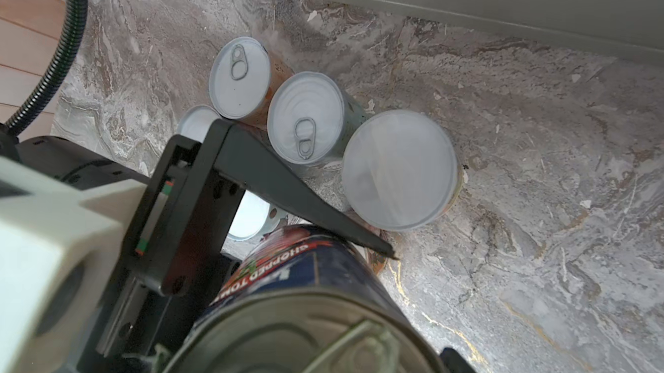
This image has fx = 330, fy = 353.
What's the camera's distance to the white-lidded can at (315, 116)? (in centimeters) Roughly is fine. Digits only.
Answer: 28
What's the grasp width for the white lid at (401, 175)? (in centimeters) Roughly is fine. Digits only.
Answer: 8
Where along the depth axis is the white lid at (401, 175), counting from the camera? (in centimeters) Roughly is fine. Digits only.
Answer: 22
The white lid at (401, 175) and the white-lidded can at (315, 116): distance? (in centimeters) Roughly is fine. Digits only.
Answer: 10
